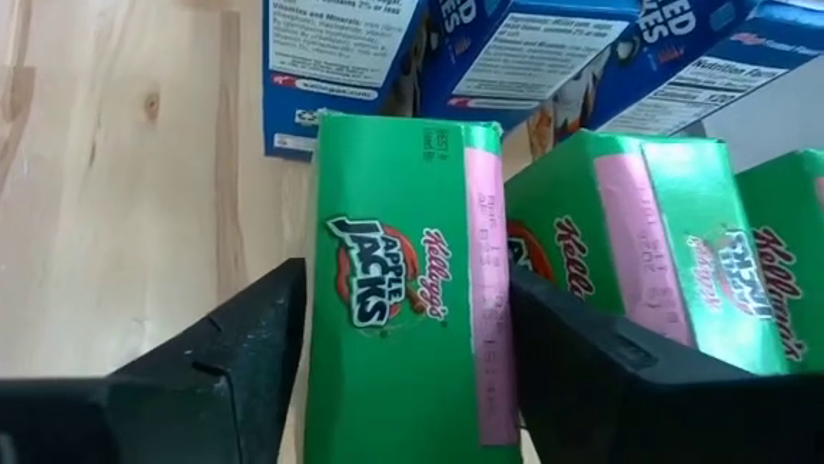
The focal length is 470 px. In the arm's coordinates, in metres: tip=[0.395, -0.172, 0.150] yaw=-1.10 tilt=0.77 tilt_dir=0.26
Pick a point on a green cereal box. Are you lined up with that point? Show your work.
Green cereal box: pixel (781, 185)
Spot straight below the gripper: (409, 282)
Offset right in the image: about 0.099 m
Offset up in the image: about 0.027 m
Image right, in the arm's axes = (cos(yaw), sin(yaw)) = (cos(-1.10), sin(-1.10)) = (0.454, -0.891)
Image up, in the arm's axes = (-sin(yaw), cos(yaw)) = (0.891, 0.454)
Move = offset right * image right + offset up * image up = 0.099 * (0.454, -0.891) + 0.027 * (0.891, 0.454) = (0.069, -0.076) m
New position = tip + move = (0.395, -0.172) + (0.069, -0.076) = (0.464, -0.248) m
Distance to move = sqrt(0.069^2 + (-0.076)^2) = 0.103 m
Lined up (within 0.02 m)? 0.103 >= 0.02, so no
